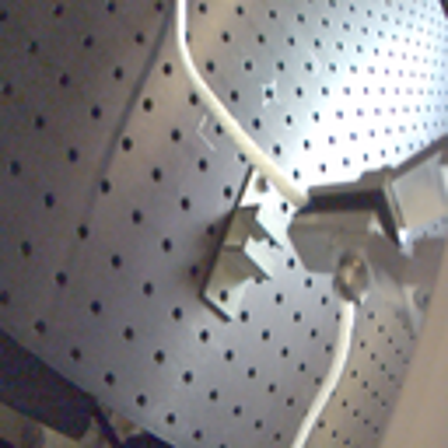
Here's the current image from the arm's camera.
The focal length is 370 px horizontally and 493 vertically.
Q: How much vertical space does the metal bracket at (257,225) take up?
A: 0.029 m
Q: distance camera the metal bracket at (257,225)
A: 0.248 m
